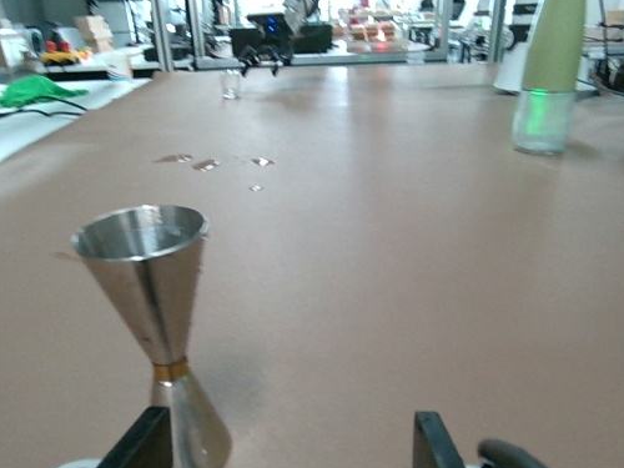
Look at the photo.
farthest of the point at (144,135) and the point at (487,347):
point at (144,135)
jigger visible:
Yes
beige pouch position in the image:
Beige pouch not visible
